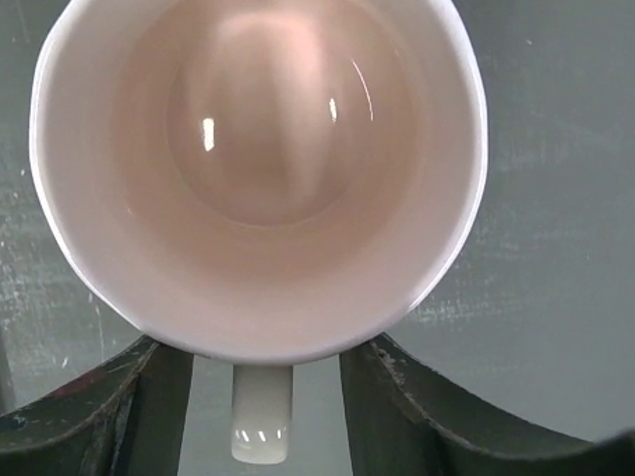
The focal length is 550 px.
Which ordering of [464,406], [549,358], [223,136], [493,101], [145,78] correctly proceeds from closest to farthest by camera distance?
[464,406] < [145,78] < [223,136] < [493,101] < [549,358]

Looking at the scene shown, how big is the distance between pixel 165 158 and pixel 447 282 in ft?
0.370

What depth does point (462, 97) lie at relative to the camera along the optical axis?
0.107 metres

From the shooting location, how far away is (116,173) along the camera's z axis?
126 millimetres

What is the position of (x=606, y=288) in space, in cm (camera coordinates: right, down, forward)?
(10.9, 1.9, 21.3)

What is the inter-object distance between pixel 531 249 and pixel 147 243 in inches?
5.63

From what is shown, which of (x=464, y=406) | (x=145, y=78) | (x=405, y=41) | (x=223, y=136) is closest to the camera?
(x=464, y=406)

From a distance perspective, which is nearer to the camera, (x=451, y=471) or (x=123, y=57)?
(x=451, y=471)

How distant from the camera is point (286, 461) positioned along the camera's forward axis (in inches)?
8.82

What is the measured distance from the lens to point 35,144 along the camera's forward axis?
99 millimetres

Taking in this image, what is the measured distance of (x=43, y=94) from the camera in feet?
0.318

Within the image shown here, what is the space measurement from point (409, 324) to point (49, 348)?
140mm

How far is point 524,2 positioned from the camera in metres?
0.184

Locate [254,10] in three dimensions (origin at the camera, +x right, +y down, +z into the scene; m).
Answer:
(-0.018, -0.063, 0.151)

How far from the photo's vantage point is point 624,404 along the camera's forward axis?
0.226m

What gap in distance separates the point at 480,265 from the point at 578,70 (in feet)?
0.244

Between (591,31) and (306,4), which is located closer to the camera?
(306,4)

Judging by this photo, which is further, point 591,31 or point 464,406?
point 591,31

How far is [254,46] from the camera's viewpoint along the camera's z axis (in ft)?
0.522

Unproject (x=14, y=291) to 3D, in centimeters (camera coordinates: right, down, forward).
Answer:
(-11.4, 2.0, 19.8)

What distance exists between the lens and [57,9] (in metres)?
0.174

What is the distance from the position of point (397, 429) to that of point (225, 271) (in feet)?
0.222

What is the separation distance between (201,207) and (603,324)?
0.523 feet
